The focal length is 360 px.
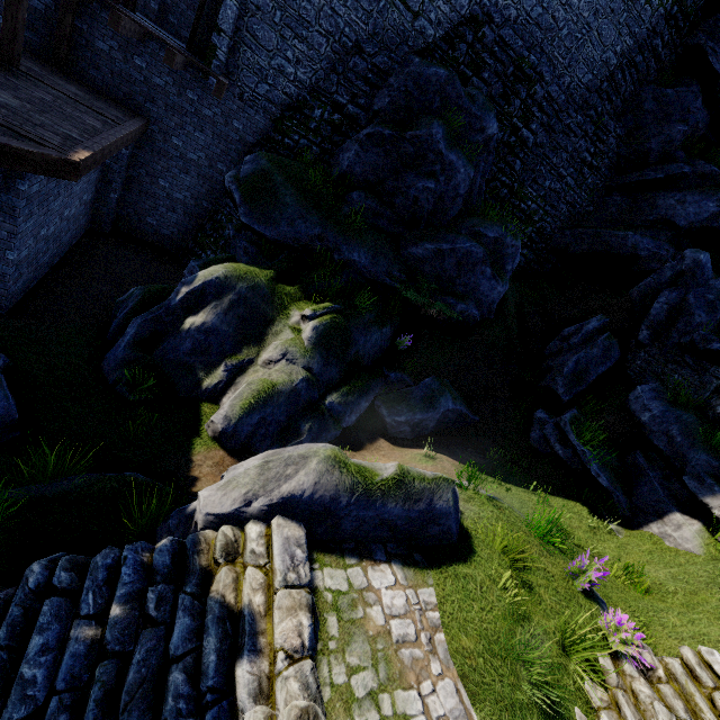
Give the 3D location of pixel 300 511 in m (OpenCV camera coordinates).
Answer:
(-0.75, 1.93, 4.59)

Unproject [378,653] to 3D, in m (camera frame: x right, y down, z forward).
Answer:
(0.21, 3.31, 4.06)

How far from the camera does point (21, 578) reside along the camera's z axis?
163 inches

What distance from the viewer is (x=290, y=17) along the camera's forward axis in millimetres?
11180

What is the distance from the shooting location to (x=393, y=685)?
3.88 m

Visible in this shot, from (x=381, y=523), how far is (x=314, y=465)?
4.60 feet

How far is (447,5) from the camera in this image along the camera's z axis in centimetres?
1195

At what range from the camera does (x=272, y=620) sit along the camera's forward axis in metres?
3.83

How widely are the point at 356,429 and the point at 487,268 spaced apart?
23.5ft

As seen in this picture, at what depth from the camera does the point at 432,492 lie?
5.30 m

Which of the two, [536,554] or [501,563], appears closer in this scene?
[501,563]

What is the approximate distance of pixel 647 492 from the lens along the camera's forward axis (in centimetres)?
864

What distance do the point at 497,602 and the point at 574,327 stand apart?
1227 centimetres

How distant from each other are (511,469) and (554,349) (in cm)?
647

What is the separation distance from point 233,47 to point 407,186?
22.9 ft

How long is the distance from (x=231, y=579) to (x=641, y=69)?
71.9 feet

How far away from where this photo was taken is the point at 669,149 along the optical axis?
1570 cm

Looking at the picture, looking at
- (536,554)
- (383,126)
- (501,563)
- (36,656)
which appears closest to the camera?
(36,656)

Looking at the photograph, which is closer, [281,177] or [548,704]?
[548,704]

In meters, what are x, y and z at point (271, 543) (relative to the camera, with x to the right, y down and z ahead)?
(-1.07, 2.23, 4.36)

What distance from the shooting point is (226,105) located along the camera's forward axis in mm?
11992

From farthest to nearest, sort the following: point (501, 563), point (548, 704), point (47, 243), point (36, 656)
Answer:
1. point (47, 243)
2. point (501, 563)
3. point (548, 704)
4. point (36, 656)

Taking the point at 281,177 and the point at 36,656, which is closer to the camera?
the point at 36,656
